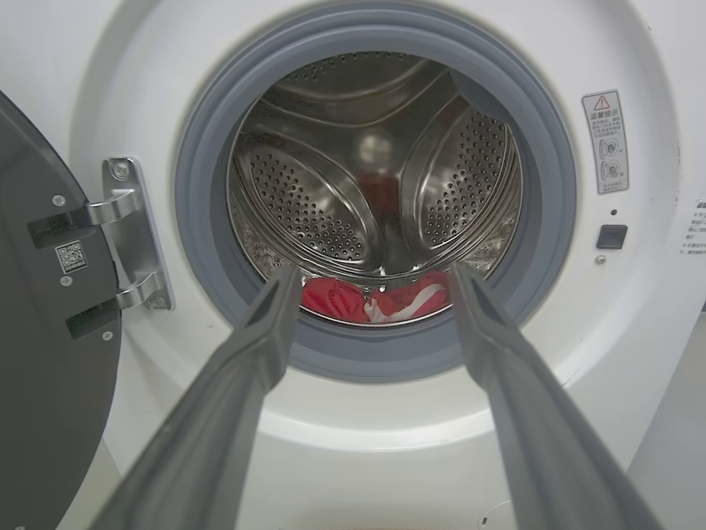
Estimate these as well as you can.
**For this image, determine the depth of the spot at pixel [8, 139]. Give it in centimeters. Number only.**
23.6

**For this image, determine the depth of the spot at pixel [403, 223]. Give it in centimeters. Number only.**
74.5

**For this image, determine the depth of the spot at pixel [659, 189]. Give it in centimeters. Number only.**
28.4

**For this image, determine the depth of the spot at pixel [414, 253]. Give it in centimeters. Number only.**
77.8

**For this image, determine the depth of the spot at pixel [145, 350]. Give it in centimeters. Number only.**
38.4

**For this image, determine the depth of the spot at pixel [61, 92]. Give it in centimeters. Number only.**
27.6

